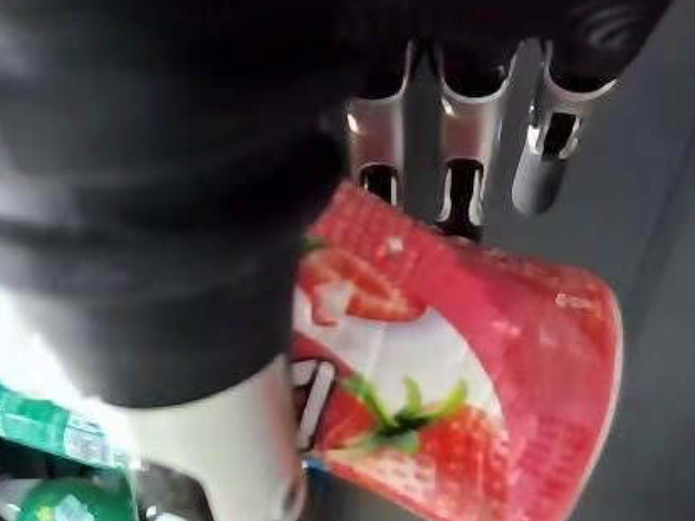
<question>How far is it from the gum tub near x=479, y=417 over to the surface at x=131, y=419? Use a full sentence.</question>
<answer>Between the gum tub near x=479, y=417 and the surface at x=131, y=419, the distance is 6.1 cm.</answer>
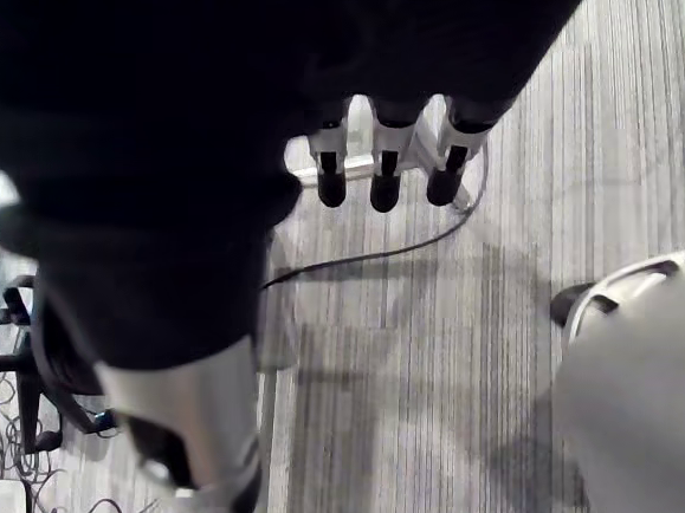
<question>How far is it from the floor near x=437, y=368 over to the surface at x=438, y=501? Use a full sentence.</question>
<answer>Between the floor near x=437, y=368 and the surface at x=438, y=501, the distance is 19.6 cm.</answer>
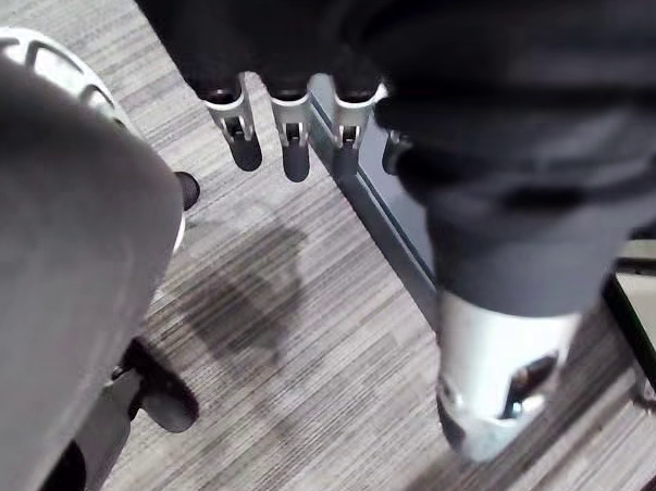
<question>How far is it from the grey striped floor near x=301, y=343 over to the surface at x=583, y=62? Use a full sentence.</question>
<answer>Between the grey striped floor near x=301, y=343 and the surface at x=583, y=62, the distance is 57.5 cm.</answer>
